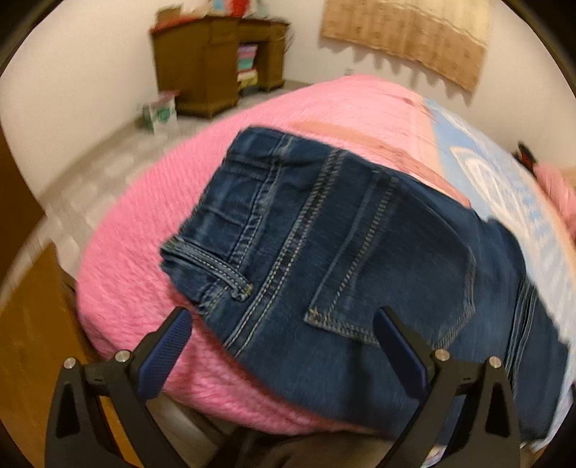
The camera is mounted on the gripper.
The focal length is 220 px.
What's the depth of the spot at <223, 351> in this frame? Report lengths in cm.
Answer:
Approximately 12.9 cm.
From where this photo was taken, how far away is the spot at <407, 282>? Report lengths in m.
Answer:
Approximately 0.128 m.
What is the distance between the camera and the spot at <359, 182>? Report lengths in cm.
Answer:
Approximately 13.3 cm.
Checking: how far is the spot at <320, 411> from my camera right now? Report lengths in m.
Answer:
Approximately 0.097 m.
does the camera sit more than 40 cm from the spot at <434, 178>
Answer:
Nope.
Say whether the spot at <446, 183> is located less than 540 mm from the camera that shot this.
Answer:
Yep.
